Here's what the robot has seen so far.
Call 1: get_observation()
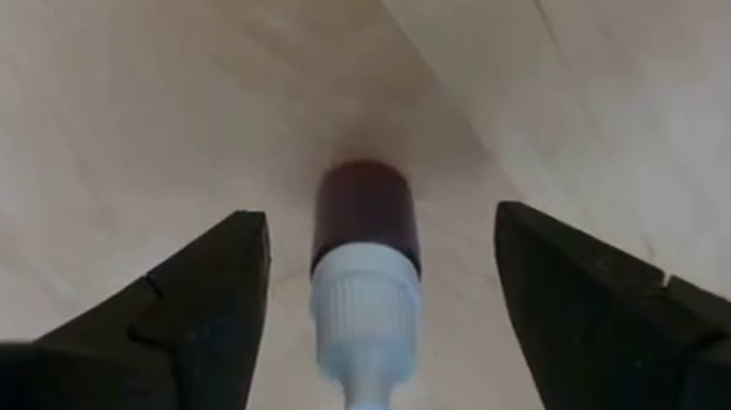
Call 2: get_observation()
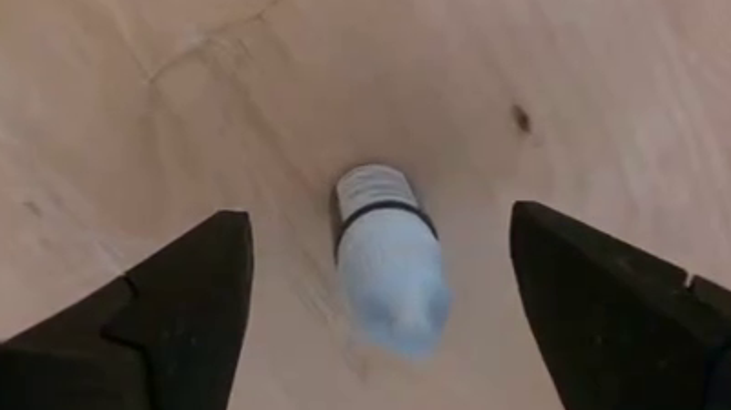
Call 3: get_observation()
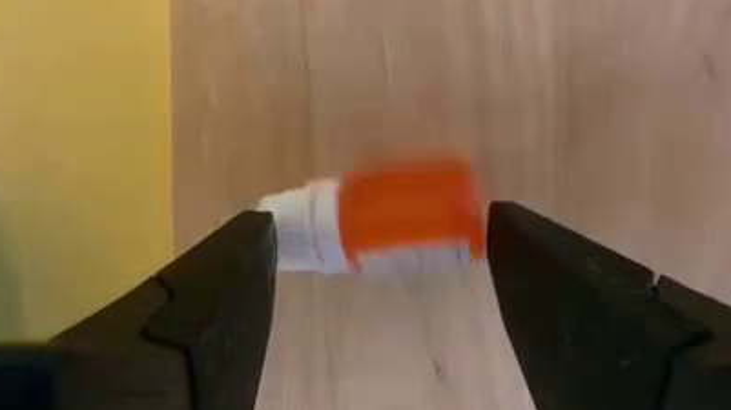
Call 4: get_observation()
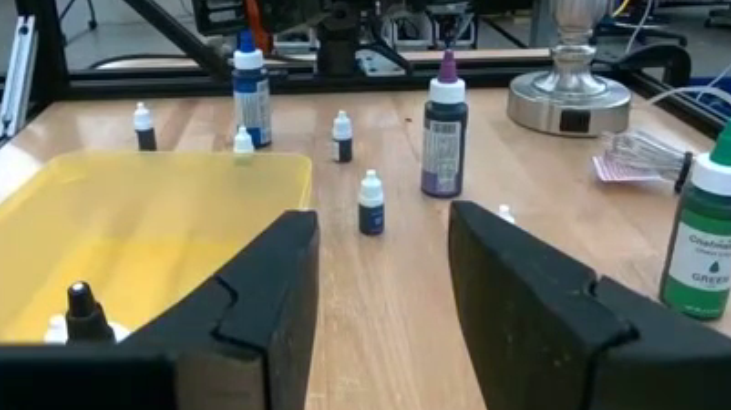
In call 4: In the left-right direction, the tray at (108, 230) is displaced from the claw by 0.174 m left.
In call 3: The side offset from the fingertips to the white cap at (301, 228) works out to 0.015 m left.
